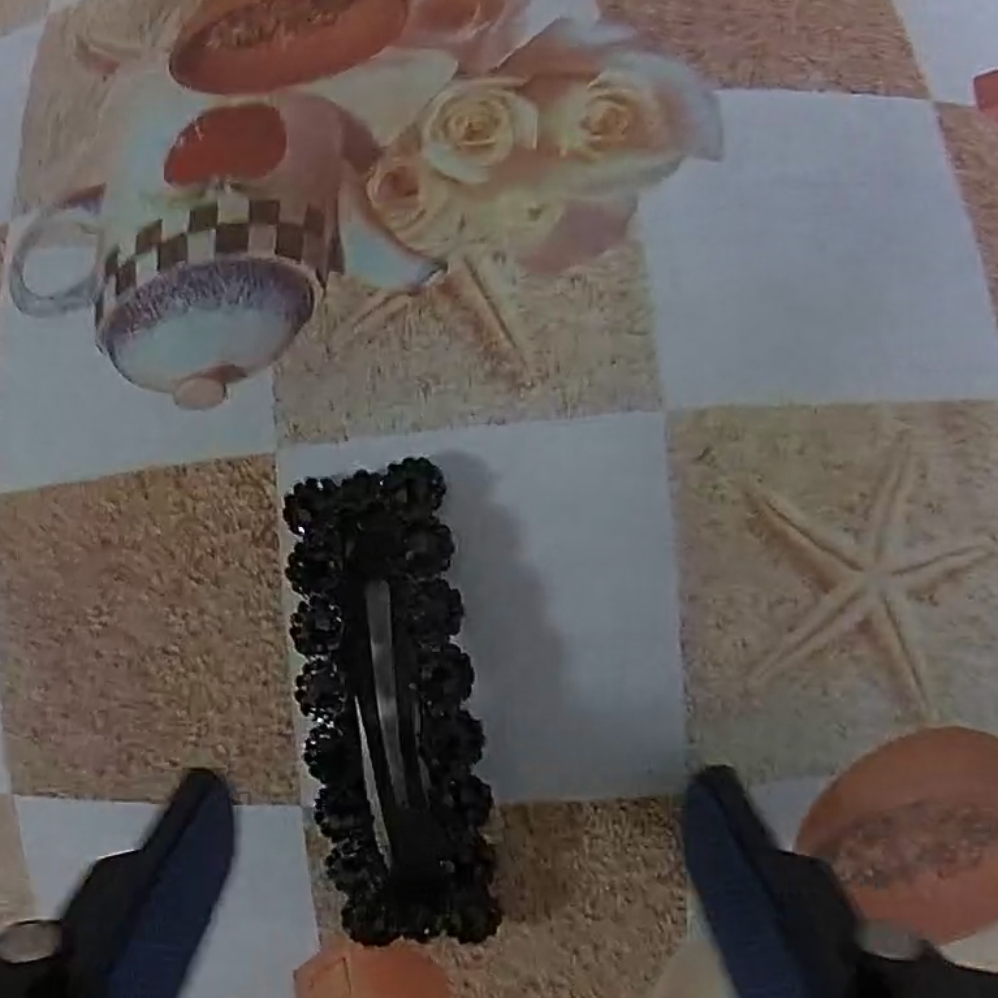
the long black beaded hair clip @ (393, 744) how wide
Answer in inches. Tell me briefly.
To grasp the long black beaded hair clip @ (393, 744), the gripper must open about 1.0 in.

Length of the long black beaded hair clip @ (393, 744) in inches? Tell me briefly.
The actual length of the long black beaded hair clip @ (393, 744) is close to 3.0 in.

